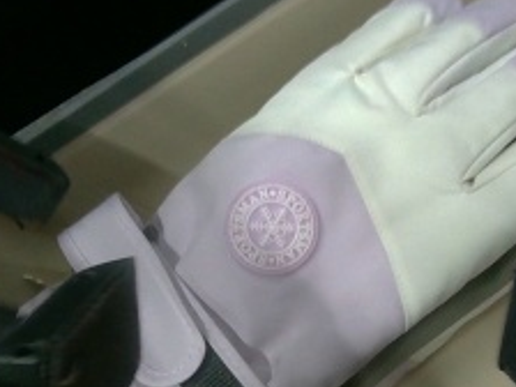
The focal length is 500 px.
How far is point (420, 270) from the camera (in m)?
0.152
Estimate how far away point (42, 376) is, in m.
0.063
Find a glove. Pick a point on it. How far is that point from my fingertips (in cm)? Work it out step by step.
Where the fingertips would meet: at (310, 298), depth ≈ 11.2 cm
Glove: at (413, 153), depth ≈ 16.2 cm
Ahead = object depth − fingertip depth = 16.2 − 11.2 = 5.0 cm
Right of the fingertips ≈ 3.7 cm
Down from the fingertips ≈ -4.4 cm
Straight-line distance = √(ahead² + right² + down²) = √(5.0² + 3.7² + (-4.4)²) = 7.6 cm
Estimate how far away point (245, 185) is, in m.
0.165
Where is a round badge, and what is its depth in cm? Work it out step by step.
Pixel: (272, 224)
Opposite edges: (229, 229), (316, 229)
Size in the image = 316 − 229 = 87 px
Actual size ≈ 2.8 cm
Depth = focal length × actual size / size in the image = 500 × 2.8 / 87 = 16.1 cm
